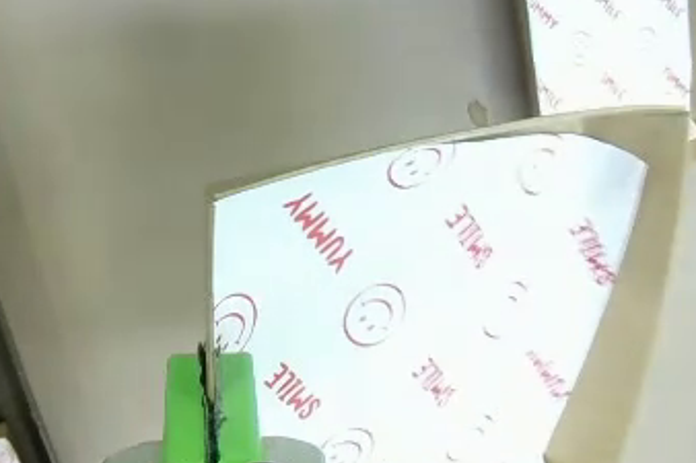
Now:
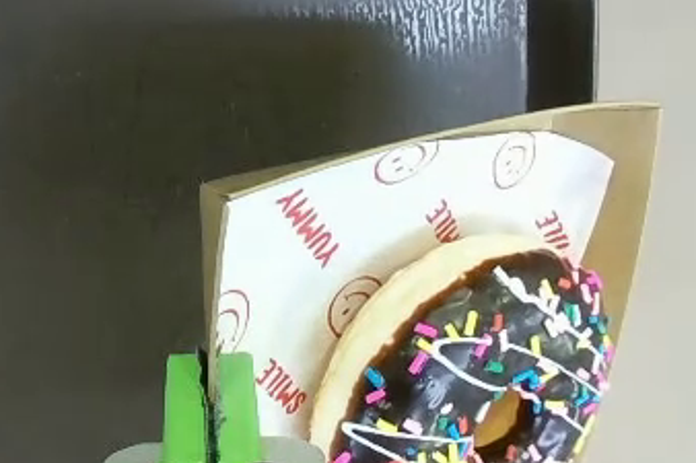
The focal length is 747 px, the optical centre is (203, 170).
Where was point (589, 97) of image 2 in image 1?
out of view
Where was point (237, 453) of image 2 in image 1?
on the gripper
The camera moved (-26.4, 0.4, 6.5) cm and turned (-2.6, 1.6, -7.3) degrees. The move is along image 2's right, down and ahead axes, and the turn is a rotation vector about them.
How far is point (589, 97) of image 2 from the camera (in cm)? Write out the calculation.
In image 1: out of view, so can't triangulate
Estimated depth ≈ 25.7 cm
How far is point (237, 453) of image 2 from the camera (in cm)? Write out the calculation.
In image 1: it moves with the camera, so can't triangulate
Estimated depth ≈ 11.2 cm
